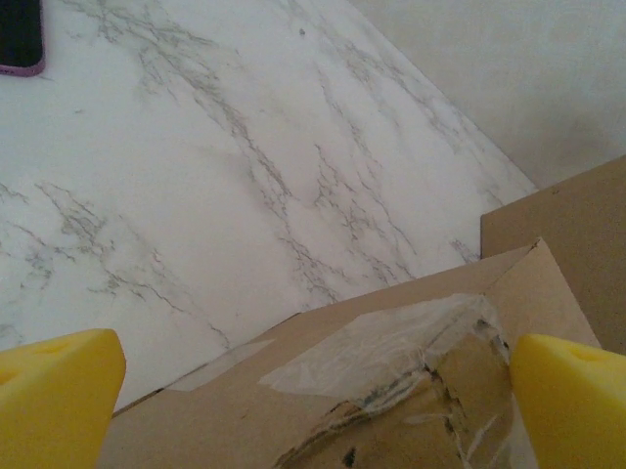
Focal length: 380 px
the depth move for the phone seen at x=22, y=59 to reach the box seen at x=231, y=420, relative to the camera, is closer
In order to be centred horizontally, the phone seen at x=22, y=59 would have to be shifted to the right.
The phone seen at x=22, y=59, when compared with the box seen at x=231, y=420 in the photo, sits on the left.
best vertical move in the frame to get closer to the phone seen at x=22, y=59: up
